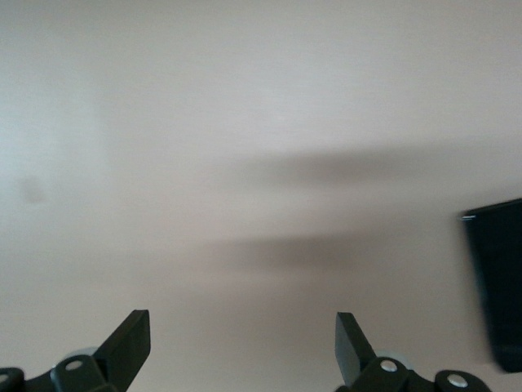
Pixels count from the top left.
Q: how far are the fingertips from the small black phone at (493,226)? In cm, please. Answer in JSON. Answer: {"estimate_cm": 24.5}
